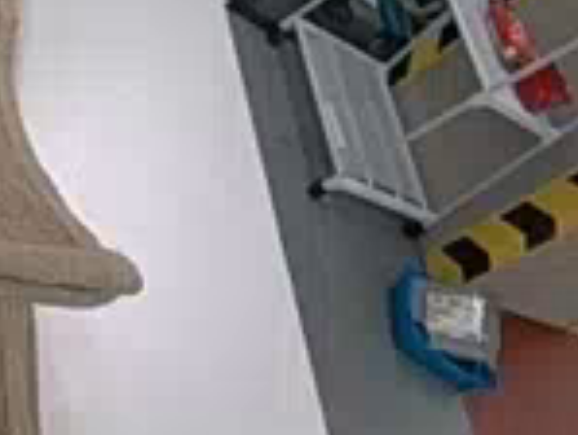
The straight-line distance between the surface at (378, 40) and the surface at (405, 238) is 0.77 meters.
Measured from the camera, the surface at (436, 231) is 2.37 meters away.
The 3D distance between the surface at (242, 425) and the surface at (436, 231) comes to 2.02 meters.
